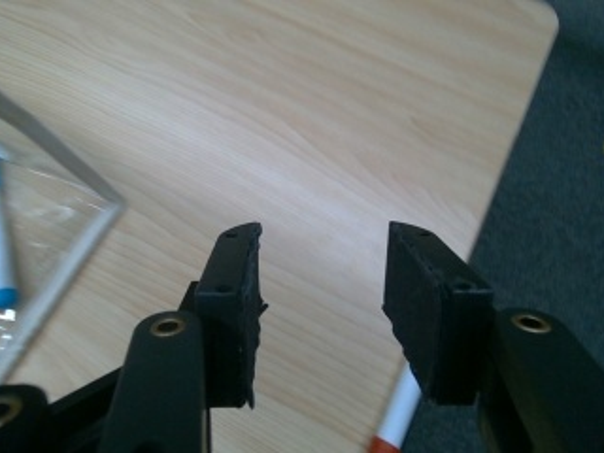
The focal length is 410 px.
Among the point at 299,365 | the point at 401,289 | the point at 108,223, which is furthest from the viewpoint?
the point at 108,223

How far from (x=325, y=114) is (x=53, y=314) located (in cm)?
24.2

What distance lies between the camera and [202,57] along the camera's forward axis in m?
0.343

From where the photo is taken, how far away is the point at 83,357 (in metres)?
0.248

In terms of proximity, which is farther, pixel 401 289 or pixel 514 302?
pixel 514 302

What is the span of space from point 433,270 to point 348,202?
0.225 m

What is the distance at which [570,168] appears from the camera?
1.092 meters

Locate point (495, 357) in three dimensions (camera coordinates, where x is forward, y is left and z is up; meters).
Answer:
(0.067, -0.031, -0.021)

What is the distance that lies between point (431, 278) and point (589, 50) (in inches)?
61.04

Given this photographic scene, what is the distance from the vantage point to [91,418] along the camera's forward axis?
2.43 inches

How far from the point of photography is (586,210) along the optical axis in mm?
1047

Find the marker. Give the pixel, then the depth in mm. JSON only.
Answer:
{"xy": [395, 416], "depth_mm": 235}

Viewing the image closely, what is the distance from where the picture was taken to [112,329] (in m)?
0.256

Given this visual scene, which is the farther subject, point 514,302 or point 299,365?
point 514,302

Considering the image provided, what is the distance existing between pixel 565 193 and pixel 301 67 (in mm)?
981

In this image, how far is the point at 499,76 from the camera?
356mm

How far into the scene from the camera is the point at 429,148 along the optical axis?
323 mm

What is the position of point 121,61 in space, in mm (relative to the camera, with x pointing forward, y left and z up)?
(336, 151, 138)
